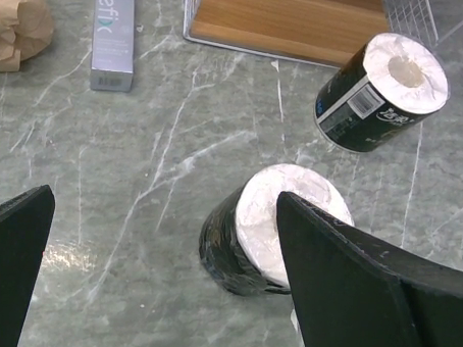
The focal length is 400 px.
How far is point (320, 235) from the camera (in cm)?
10.2
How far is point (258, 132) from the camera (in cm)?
46.1
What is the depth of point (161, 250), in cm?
38.2
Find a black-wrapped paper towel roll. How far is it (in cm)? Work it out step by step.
Location: (392, 85)
Opposite edges: (348, 62), (409, 127)
Size in pixels = sqrt((409 - 348)^2 + (127 - 62)^2) = 89 px
Physical size: about 9.1 cm
Distance = focal length * physical size / size in pixels = 400 * 9.1 / 89 = 40.9 cm
